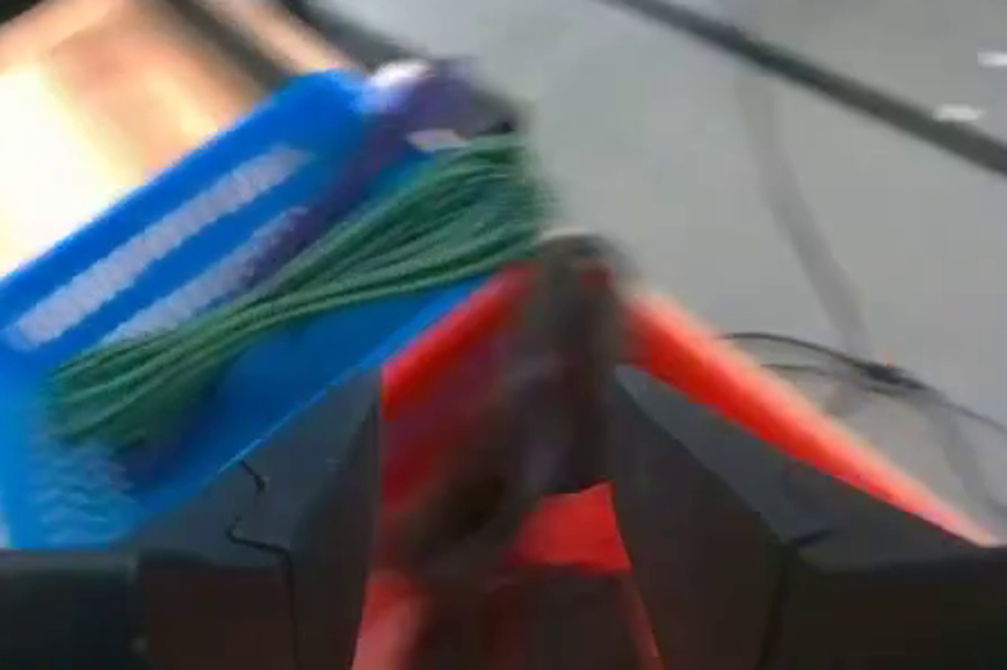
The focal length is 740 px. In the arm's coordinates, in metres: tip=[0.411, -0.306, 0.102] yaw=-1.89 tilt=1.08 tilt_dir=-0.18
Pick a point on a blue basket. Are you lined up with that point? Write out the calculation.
Blue basket: pixel (150, 265)
Going straight down, the gripper lands at: (545, 536)
Error right in the image ≈ -0.126 m
Error up in the image ≈ 0.106 m
Image right, in the arm's axes = (cos(yaw), sin(yaw)) = (cos(-1.89), sin(-1.89)) = (-0.314, -0.949)
Image up, in the arm's axes = (-sin(yaw), cos(yaw)) = (0.949, -0.314)
Move = error right * image right + error up * image up = -0.126 * (-0.314, -0.949) + 0.106 * (0.949, -0.314) = (0.140, 0.086) m
Goal = tip + move = (0.411, -0.306) + (0.140, 0.086) = (0.551, -0.220) m
Length of the move = sqrt(0.140^2 + 0.086^2) = 0.164 m
Lined up (within 0.02 m)? 0.164 >= 0.02, so no
